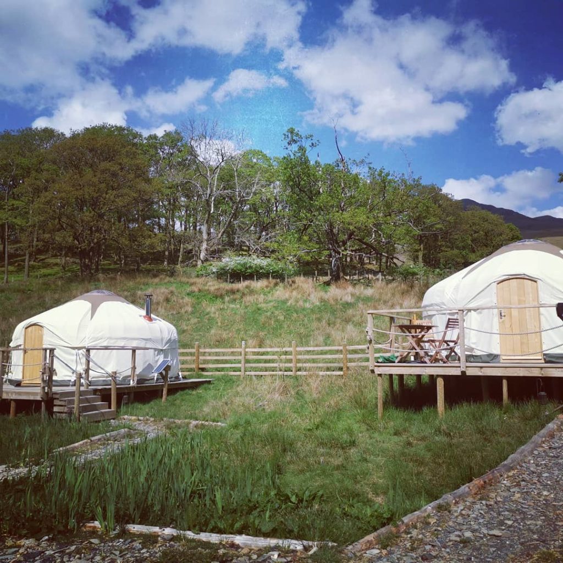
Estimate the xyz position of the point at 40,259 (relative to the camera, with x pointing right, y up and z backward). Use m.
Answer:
(-18.74, 1.74, -37.81)

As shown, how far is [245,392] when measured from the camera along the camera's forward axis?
38.4ft

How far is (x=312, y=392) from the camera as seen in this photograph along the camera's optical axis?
35.6 ft

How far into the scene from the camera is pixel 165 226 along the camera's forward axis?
38.8 metres

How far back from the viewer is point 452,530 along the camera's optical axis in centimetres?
388

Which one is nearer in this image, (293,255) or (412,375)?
(412,375)

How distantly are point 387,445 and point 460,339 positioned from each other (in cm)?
243

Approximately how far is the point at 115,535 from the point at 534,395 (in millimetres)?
7760

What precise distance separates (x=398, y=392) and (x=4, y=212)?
29.0 metres

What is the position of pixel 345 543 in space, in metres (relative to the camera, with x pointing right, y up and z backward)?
(0.50, -2.05, -3.80)

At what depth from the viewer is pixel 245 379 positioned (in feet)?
45.0

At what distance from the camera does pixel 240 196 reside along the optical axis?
35125mm

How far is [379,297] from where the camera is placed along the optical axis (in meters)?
21.8

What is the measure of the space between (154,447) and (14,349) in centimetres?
655

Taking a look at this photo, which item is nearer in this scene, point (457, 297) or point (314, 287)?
point (457, 297)

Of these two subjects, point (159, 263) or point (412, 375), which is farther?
point (159, 263)

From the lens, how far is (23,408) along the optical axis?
38.6 feet

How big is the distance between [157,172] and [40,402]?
29.3 metres

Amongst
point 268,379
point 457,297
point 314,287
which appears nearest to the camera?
point 457,297

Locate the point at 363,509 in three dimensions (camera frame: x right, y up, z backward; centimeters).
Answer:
(76, -212, -450)

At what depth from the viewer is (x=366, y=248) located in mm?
28906

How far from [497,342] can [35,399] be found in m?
10.2

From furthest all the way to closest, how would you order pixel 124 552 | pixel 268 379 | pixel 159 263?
pixel 159 263 > pixel 268 379 > pixel 124 552
